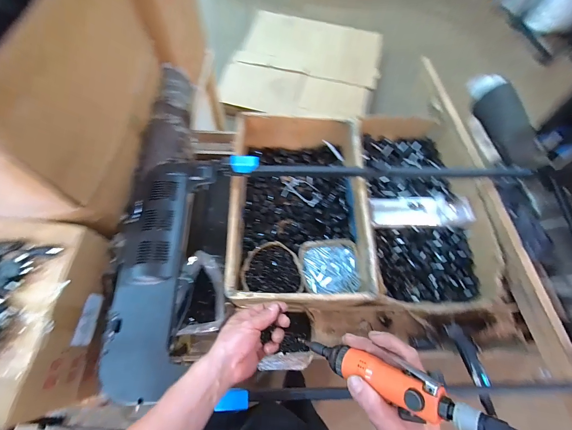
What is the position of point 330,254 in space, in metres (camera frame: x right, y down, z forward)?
(0.124, 0.108, 0.757)

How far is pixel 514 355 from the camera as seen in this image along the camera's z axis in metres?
0.82

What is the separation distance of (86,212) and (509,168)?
3.528 feet

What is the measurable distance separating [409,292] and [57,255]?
0.83 m

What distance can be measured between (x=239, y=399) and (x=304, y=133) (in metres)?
0.71

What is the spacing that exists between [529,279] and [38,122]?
1.04 m

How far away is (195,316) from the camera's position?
0.70 metres

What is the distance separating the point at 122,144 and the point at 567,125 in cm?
126.4

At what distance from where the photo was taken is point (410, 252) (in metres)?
0.81

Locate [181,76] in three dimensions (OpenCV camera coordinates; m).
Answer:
(-0.320, -0.421, 0.837)

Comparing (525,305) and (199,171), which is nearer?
(199,171)

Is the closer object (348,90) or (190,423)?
(190,423)

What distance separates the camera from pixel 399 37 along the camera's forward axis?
198.1 centimetres

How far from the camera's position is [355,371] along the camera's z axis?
34.0cm

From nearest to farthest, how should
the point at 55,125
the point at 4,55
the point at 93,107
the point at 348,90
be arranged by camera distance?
the point at 4,55 → the point at 55,125 → the point at 93,107 → the point at 348,90

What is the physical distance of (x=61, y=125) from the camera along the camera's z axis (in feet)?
1.50

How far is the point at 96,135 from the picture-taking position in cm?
54.7

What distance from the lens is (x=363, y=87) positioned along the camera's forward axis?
1845 millimetres

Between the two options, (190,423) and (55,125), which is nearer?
(190,423)

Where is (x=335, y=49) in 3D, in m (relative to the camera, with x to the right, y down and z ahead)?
(0.363, -1.204, 1.999)

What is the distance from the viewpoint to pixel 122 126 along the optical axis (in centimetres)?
63.9

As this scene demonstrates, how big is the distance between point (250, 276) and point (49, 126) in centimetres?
50.4

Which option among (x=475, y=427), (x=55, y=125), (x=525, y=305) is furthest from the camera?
(x=525, y=305)
